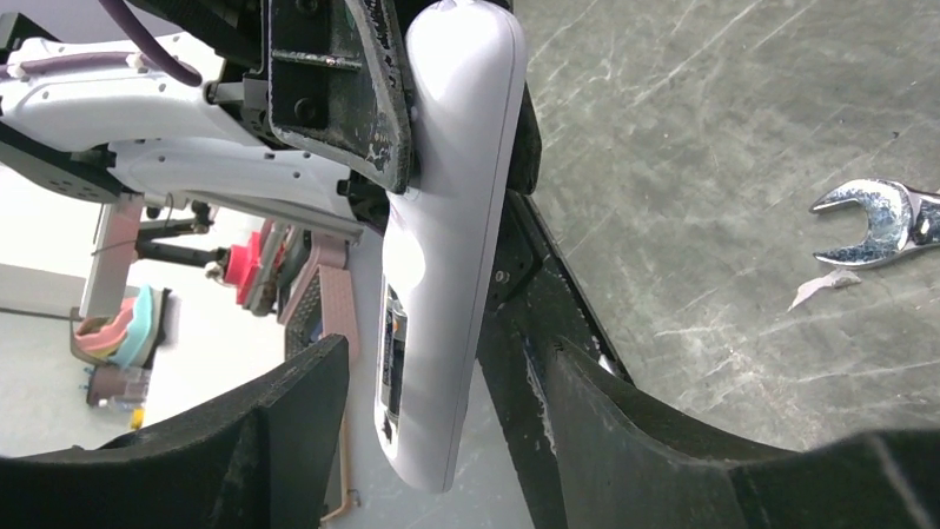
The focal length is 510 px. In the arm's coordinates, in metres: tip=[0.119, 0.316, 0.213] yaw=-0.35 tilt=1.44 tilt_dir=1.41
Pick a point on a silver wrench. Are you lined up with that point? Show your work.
Silver wrench: pixel (911, 216)
Spot straight below the gripper: (444, 343)
Gap right in the picture ≈ 0.076 m
Gap up in the picture ≈ 0.075 m
Picture right, in the arm's axes = (cos(yaw), sin(yaw)) = (cos(-0.35), sin(-0.35)) = (0.939, -0.343)
Picture up, in the arm's axes = (-sin(yaw), cos(yaw)) = (0.343, 0.939)
Move = gap right × picture right + gap up × picture up = 0.076 × (0.939, -0.343) + 0.075 × (0.343, 0.939) = (0.097, 0.044) m
New position = tip + move = (0.119, 0.316) + (0.097, 0.044) = (0.216, 0.360) m
Distance to move = √(0.097² + 0.044²) = 0.107 m
Lined up (within 0.02 m)? 0.107 ≥ 0.02, so no
